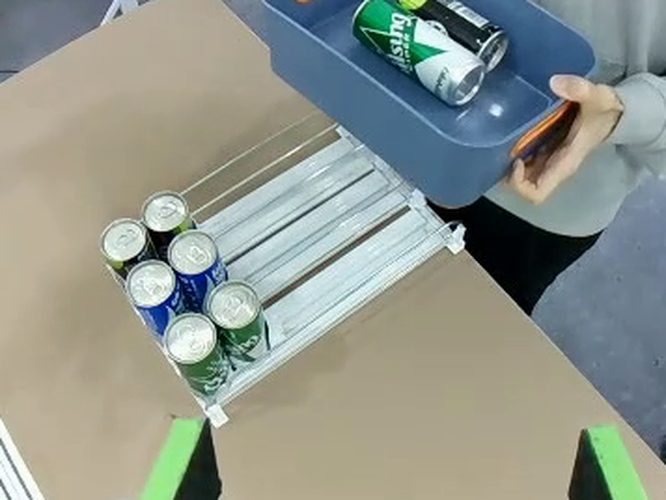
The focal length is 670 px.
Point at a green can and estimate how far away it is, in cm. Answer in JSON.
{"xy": [418, 49], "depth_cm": 60.0}
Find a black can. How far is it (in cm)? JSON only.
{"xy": [454, 19], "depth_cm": 61.3}
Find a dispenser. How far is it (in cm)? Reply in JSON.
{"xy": [329, 209], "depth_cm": 86.1}
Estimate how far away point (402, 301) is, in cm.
81.1
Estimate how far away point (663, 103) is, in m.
0.558
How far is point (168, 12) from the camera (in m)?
1.027
